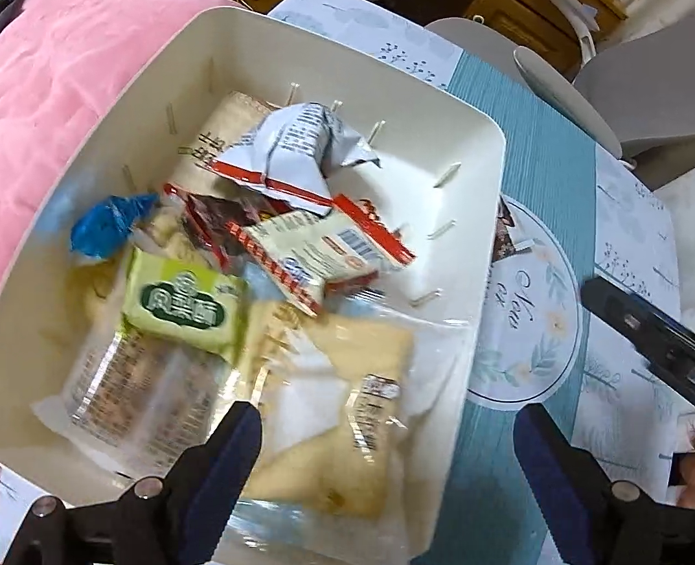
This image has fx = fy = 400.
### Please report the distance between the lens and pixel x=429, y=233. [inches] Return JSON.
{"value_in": 12.5}

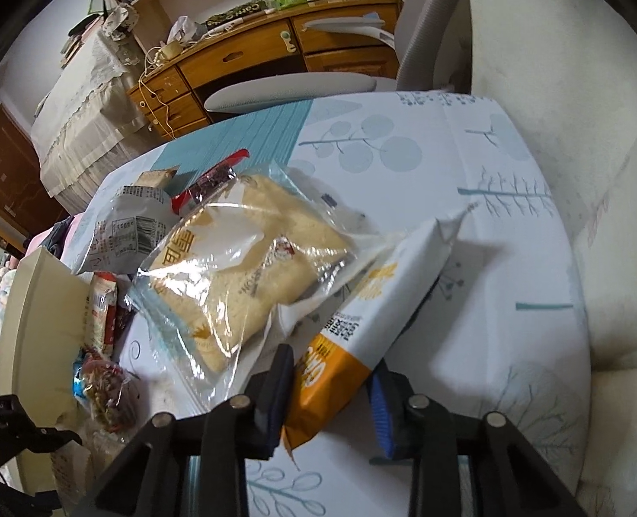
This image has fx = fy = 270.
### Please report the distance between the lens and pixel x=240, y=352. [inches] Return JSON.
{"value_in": 4.7}

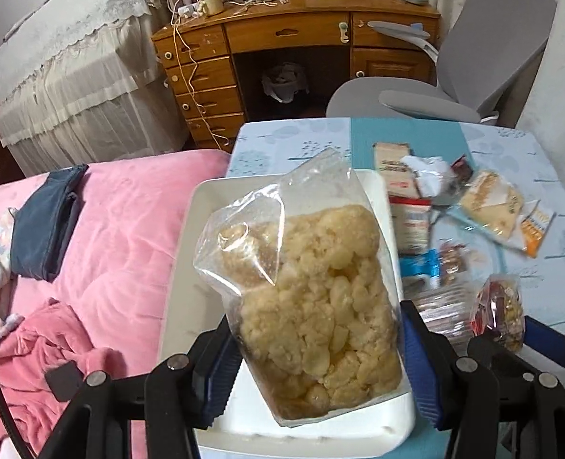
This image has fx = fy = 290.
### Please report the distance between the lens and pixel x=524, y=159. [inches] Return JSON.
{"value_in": 16.5}

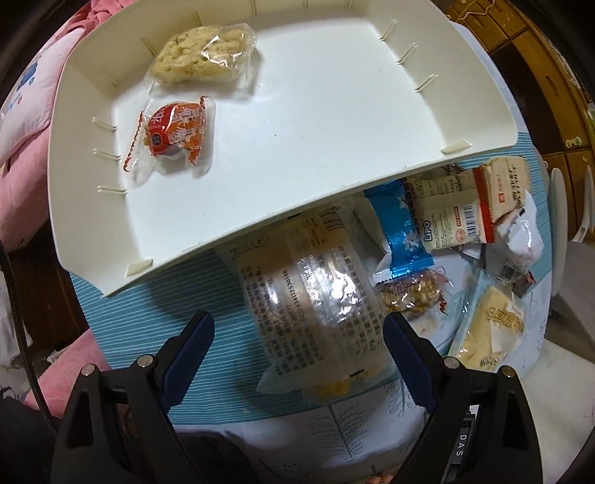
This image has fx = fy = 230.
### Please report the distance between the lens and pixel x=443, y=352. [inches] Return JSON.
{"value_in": 7.0}

